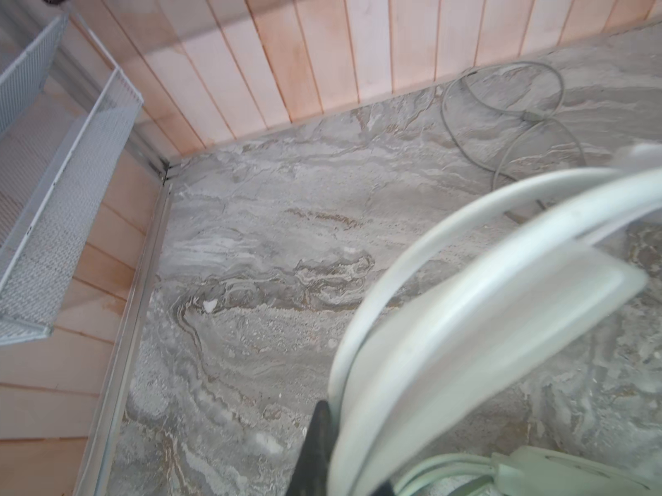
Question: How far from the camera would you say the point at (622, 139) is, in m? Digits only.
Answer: 0.349

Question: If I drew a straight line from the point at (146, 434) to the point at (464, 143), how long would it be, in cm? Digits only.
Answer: 53.9

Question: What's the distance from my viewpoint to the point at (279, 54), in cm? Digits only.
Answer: 46.7

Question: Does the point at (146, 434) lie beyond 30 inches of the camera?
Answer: No.

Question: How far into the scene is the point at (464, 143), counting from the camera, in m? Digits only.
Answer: 0.405

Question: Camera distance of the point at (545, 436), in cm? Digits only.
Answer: 23.3

